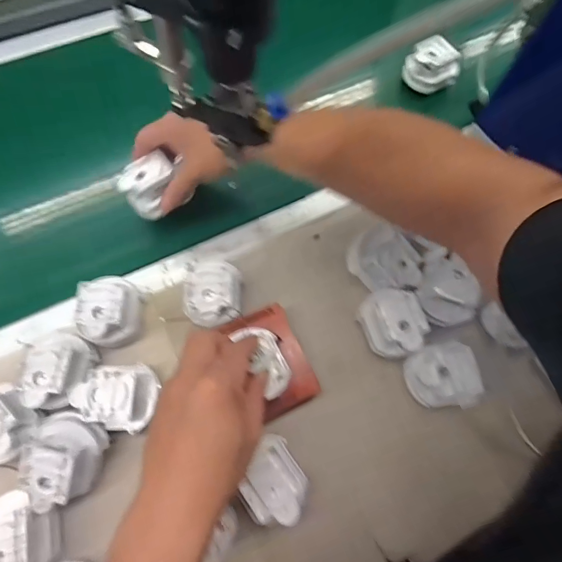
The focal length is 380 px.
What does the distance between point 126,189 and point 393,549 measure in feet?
1.431

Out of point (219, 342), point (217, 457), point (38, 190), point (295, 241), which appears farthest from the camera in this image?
point (38, 190)

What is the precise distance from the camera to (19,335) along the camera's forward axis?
0.411m

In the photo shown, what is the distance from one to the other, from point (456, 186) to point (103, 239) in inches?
34.56

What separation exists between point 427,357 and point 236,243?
9.69 inches

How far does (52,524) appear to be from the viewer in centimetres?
32.6

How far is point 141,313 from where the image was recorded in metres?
0.411

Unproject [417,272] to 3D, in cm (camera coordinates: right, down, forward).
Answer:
(14.5, -0.9, 40.7)

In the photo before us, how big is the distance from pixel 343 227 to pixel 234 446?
284mm

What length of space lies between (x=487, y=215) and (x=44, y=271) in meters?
0.982

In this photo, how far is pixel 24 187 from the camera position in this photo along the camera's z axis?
808 mm

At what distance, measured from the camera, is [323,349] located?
422mm

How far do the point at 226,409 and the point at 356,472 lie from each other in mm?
201

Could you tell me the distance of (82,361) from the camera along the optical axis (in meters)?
0.372

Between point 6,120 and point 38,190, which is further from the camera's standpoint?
point 38,190

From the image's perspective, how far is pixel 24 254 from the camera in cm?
88.0

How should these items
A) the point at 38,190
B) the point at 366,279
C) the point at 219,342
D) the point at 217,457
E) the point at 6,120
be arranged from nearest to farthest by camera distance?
the point at 217,457, the point at 219,342, the point at 366,279, the point at 6,120, the point at 38,190

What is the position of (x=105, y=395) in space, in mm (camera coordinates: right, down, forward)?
(-157, 103, 346)

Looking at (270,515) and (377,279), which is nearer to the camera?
(270,515)

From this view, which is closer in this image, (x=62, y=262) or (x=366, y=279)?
(x=366, y=279)

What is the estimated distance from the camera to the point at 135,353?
401 mm

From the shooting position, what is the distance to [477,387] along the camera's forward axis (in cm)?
35.7

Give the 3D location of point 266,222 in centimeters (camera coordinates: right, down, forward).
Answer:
(-1.7, -7.2, 47.1)
